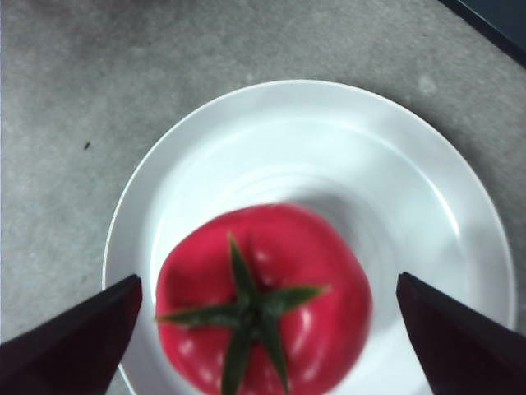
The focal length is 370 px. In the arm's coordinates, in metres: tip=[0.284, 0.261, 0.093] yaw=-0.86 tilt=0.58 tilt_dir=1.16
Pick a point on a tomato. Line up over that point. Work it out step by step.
Tomato: at (263, 299)
Where the gripper would land: (275, 284)
Error right in the image ~ -0.005 m
Error up in the image ~ -0.005 m
Image right, in the arm's axes = (cos(yaw), sin(yaw)) = (cos(-0.86), sin(-0.86)) = (0.652, -0.758)
Image up, in the arm's axes = (-sin(yaw), cos(yaw)) = (0.758, 0.652)
Move = error right * image right + error up * image up = -0.005 * (0.652, -0.758) + (-0.005) * (0.758, 0.652) = (-0.007, 0.001) m
New position = tip + move = (0.284, 0.261) + (-0.007, 0.001) = (0.277, 0.262) m
Distance to move = sqrt((-0.007)**2 + 0.001**2) = 0.007 m
Lined up already (within 0.02 m)? 0.007 < 0.02, so yes
